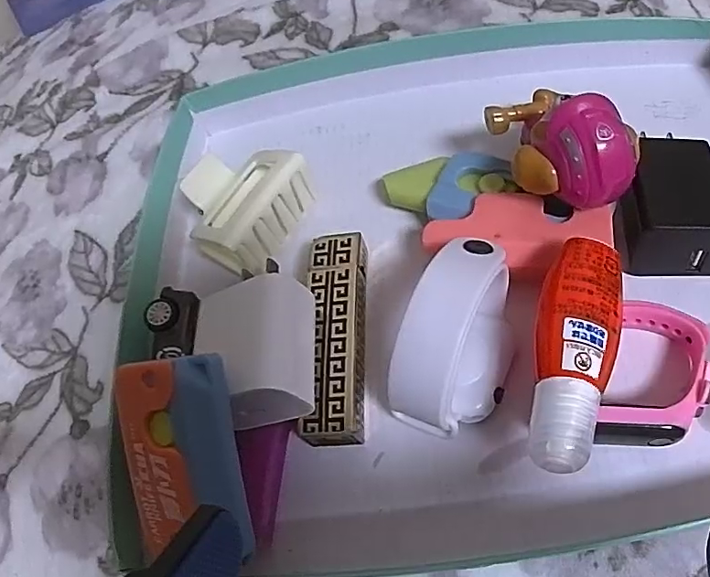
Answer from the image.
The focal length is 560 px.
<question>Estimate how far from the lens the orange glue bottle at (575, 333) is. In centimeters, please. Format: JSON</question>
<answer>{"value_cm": 15.2}</answer>
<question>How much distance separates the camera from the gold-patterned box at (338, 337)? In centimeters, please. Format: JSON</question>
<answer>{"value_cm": 19.9}</answer>
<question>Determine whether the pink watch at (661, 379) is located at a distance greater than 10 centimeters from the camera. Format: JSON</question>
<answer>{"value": true}</answer>
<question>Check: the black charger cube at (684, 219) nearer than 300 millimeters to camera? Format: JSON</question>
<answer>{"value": true}</answer>
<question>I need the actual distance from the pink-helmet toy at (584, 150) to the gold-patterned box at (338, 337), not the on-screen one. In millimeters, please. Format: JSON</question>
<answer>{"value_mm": 105}</answer>
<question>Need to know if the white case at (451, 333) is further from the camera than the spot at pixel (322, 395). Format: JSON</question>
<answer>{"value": false}</answer>
